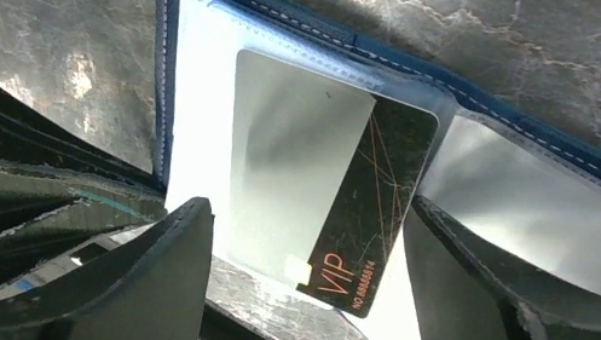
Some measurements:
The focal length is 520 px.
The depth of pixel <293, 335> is 8.7 inches.
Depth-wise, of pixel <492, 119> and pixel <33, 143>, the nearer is pixel <492, 119>.
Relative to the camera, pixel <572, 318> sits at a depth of 2.5 inches.
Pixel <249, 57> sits 5.5 inches from the camera.
